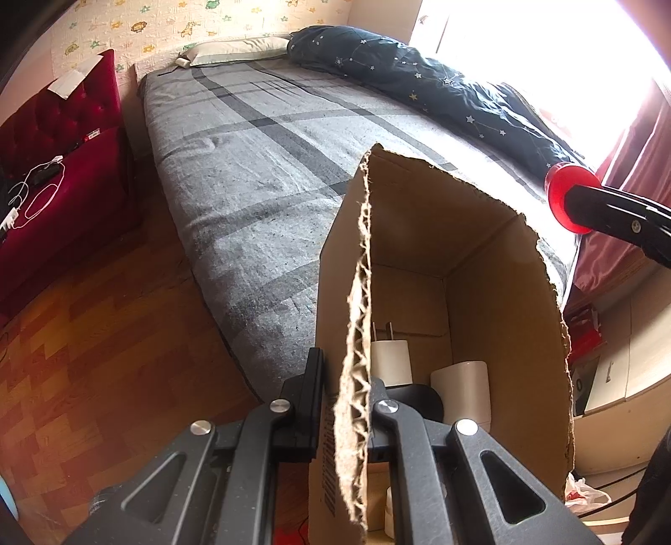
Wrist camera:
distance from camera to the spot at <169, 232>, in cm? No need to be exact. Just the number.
97
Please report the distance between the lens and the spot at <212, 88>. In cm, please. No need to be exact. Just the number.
62
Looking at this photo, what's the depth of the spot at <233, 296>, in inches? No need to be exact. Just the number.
10
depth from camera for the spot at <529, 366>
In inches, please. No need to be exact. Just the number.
4
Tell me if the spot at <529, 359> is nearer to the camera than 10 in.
yes
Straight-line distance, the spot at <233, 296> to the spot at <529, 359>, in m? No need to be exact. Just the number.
0.26
